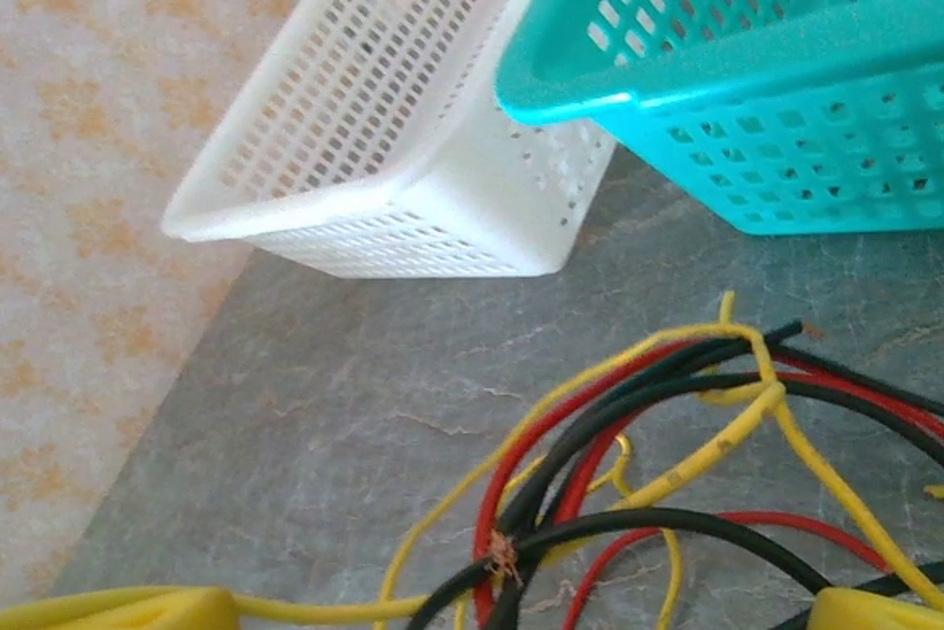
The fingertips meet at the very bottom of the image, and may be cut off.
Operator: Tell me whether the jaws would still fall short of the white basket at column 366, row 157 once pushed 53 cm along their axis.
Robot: Nope
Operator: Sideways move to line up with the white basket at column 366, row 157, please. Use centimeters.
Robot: Left: 10.6 cm
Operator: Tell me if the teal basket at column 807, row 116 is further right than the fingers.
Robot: Yep
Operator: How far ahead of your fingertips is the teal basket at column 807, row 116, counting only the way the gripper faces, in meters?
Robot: 0.094 m
